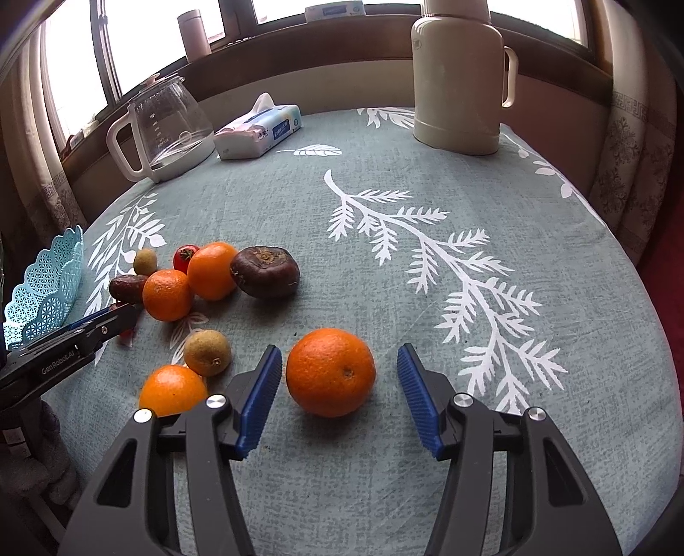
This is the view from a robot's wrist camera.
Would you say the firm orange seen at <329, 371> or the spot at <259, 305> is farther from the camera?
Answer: the spot at <259, 305>
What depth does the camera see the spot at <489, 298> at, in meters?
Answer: 0.140 meters
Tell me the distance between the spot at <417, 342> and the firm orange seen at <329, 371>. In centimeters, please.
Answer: 5.6 centimeters
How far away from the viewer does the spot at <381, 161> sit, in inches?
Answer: 10.3 inches
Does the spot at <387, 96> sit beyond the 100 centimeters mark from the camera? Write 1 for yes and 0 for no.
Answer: 0
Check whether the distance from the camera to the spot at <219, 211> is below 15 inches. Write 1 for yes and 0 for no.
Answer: 1
